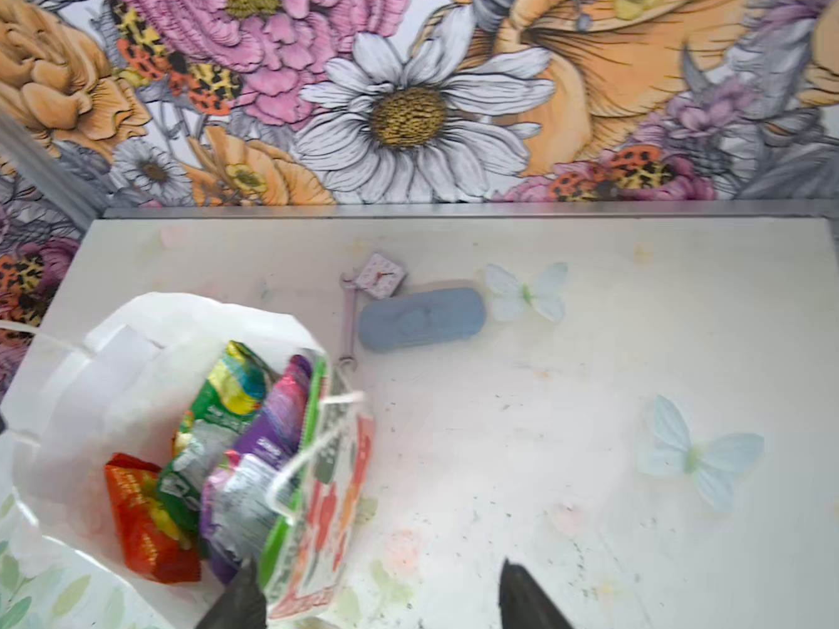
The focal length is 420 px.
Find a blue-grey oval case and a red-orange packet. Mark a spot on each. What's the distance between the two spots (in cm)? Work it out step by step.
Blue-grey oval case: pixel (428, 317), depth ≈ 51.4 cm
Red-orange packet: pixel (161, 550), depth ≈ 30.1 cm
Gap across the image ≈ 27.2 cm
Depth gap = 51.4 − 30.1 = 21.3 cm
Straight-line distance = √(gap across the image² + depth gap²) = √(27.2² + 21.3²) = 34.5 cm
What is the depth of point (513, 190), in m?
0.604
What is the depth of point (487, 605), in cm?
41.6
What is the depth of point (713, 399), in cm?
44.8
